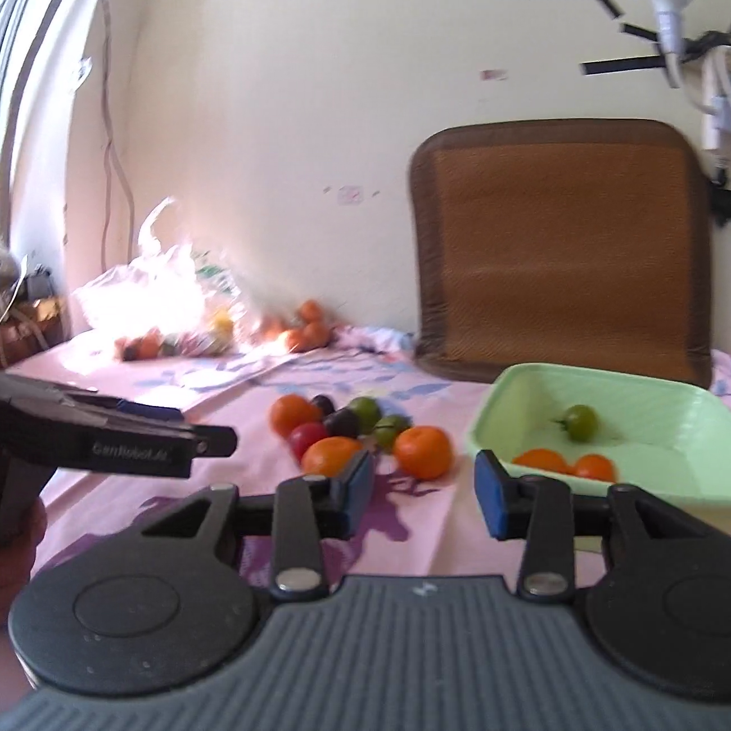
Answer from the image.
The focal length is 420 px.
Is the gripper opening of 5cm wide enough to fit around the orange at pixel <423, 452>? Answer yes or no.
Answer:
Yes
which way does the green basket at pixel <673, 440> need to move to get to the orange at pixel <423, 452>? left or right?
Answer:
Left
